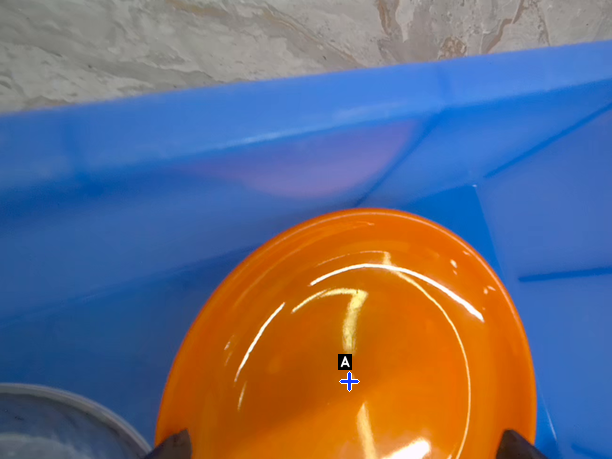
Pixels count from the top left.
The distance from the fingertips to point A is 2.8 centimetres.
